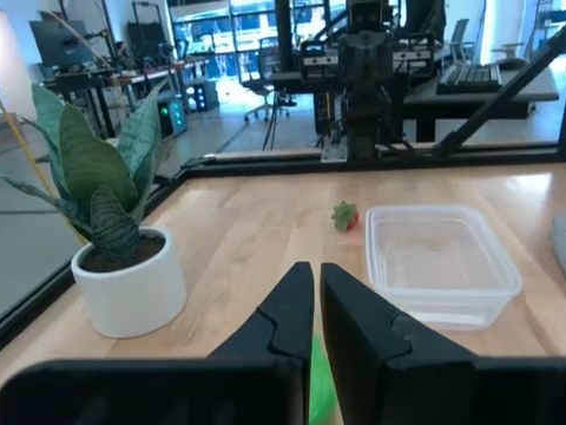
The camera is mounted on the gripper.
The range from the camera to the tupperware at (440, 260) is 43.6 centimeters.
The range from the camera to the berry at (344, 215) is 53.1 centimeters.
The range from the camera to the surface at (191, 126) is 517.6 centimeters.
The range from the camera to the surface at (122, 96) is 462.3 centimeters.
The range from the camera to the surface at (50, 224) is 307.5 centimeters.
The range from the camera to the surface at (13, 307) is 40.9 centimeters.
